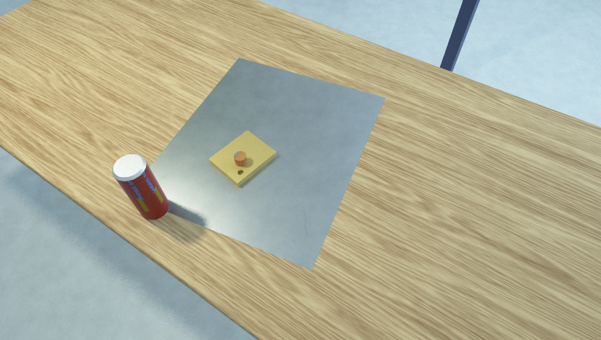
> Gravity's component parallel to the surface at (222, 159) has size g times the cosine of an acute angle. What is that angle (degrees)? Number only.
90
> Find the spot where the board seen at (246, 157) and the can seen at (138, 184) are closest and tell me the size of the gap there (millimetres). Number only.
109
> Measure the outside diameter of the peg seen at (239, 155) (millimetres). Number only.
24
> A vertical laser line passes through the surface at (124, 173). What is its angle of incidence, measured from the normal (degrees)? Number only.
1
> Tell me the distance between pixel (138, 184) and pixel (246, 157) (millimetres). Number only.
221
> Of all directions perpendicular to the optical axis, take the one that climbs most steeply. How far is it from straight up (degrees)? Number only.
54
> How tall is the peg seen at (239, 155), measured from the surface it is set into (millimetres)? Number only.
18
